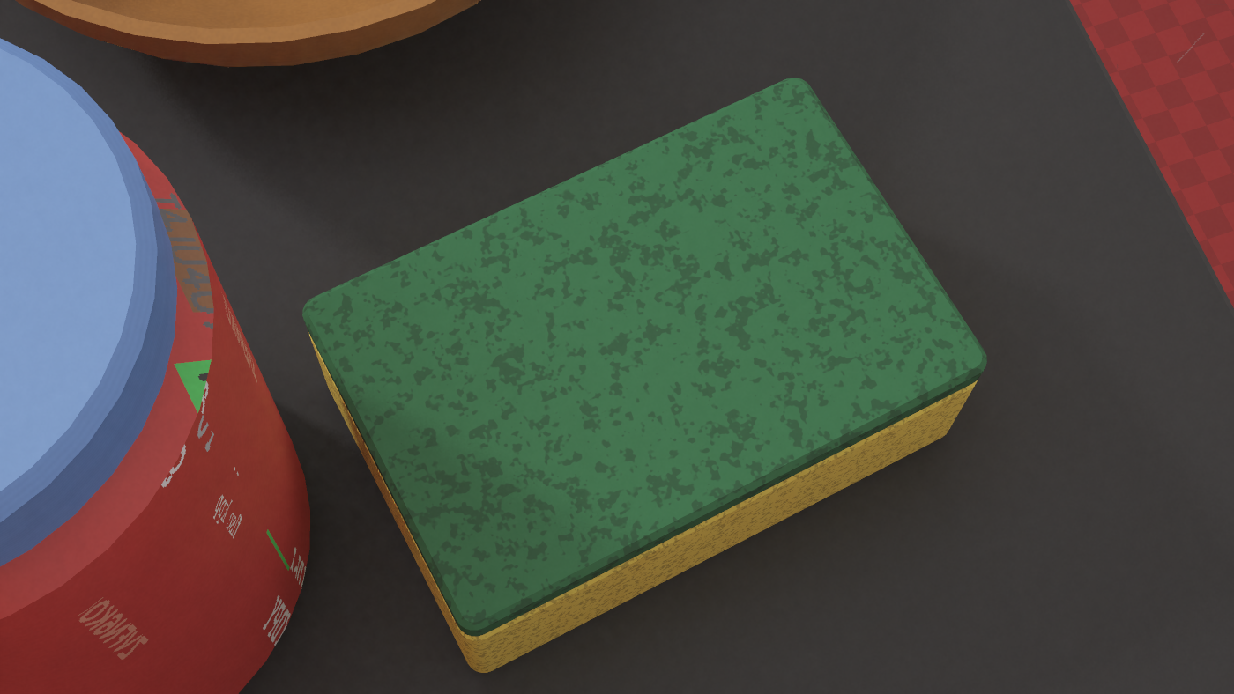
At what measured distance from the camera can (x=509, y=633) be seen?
27.8cm

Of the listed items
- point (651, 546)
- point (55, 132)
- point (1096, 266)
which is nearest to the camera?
point (55, 132)

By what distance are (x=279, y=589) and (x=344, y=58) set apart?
11.3 cm

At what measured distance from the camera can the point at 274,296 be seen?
322 mm

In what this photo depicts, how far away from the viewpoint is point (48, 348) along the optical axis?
19.6 centimetres

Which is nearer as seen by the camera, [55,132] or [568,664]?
[55,132]

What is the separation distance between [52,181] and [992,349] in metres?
0.179

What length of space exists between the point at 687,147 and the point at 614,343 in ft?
0.125

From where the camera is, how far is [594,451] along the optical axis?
0.277 m

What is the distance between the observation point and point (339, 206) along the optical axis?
330 mm

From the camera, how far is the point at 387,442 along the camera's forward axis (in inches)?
10.89

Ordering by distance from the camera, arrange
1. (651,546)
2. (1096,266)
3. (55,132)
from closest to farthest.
(55,132)
(651,546)
(1096,266)

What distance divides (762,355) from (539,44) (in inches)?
3.70

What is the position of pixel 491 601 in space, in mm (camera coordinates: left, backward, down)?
(19, -267, 39)

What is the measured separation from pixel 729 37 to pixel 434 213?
69 mm

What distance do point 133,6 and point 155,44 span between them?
0.114ft

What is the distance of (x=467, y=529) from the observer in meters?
0.271

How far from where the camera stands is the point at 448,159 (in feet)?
1.096

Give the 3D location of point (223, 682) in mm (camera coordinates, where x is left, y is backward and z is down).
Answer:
(62, -279, 53)

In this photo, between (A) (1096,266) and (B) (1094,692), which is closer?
(B) (1094,692)

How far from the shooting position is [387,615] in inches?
11.82

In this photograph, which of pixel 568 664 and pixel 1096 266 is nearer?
pixel 568 664

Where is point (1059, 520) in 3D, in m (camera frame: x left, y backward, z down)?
(-0.078, -0.309, 0.030)
